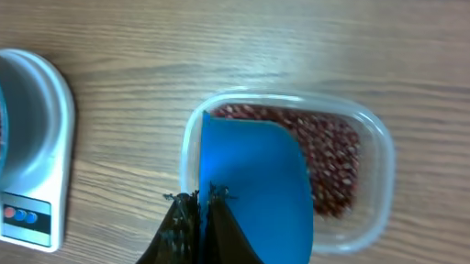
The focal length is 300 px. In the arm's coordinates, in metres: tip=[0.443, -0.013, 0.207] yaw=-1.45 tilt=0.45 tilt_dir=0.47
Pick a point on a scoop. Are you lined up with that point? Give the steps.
Scoop: at (256, 184)
Where the gripper would land: (242, 134)
Error right in the picture ~ 0.015 m
Error up in the picture ~ 0.006 m, after correcting for the viewing angle (in raw pixels, the point is below the landing spot)
Picture right, in the arm's axes = (cos(yaw), sin(yaw)) = (cos(-1.45), sin(-1.45)) = (0.121, -0.993)
Picture up, in the arm's axes = (-sin(yaw), cos(yaw)) = (0.993, 0.121)
Move = error right * picture right + error up * picture up = 0.015 * (0.121, -0.993) + 0.006 * (0.993, 0.121) = (0.008, -0.014) m
Target = tip + move = (0.443, -0.013) + (0.008, -0.014) = (0.451, -0.027) m
Length of the move = sqrt(0.008**2 + (-0.014)**2) = 0.016 m
Lined up (within 0.02 m)? 0.016 < 0.02, so yes
